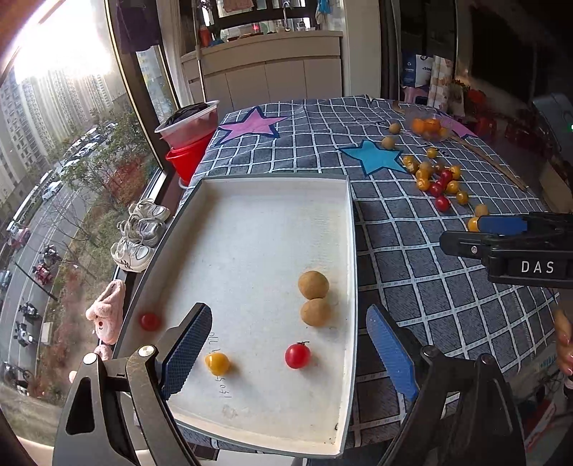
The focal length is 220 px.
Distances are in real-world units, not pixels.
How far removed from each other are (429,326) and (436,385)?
0.152 meters

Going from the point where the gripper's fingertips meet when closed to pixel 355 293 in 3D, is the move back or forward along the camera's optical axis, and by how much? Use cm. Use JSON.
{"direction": "forward", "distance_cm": 3.7}

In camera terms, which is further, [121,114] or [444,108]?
[444,108]

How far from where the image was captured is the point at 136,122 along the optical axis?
39.30 inches

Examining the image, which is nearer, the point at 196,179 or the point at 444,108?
the point at 196,179

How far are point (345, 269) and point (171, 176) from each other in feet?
4.442

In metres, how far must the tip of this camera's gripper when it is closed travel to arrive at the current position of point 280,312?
0.072

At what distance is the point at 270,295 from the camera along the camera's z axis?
0.682 ft

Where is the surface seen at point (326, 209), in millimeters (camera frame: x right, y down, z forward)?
(48, -45, 277)

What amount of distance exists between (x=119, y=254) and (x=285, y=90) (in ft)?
5.039

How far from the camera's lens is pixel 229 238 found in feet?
0.854

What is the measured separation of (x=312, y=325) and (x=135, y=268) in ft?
2.561

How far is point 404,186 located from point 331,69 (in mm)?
1570

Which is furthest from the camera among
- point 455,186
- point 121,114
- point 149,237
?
point 121,114

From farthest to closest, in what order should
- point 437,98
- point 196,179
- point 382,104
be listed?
point 437,98
point 382,104
point 196,179

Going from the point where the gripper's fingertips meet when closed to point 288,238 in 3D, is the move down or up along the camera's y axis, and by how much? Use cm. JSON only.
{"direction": "up", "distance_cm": 4.2}

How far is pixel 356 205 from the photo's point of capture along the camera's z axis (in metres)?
0.278

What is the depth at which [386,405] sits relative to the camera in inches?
5.26

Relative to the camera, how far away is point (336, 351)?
16.9 centimetres

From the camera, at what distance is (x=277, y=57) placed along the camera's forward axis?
1.160 metres

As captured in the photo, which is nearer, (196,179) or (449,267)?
(449,267)

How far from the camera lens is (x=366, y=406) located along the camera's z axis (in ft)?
0.449

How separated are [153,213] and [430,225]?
0.961m

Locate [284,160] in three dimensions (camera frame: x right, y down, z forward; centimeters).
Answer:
(-0.7, -15.0, 37.0)

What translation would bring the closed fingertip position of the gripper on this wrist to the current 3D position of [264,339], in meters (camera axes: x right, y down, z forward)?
(-0.021, 0.048, 0.050)

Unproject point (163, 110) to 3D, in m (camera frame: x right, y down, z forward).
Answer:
(-1.005, -1.074, 1.320)

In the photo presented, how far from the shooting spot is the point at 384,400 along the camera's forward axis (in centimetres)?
13.7
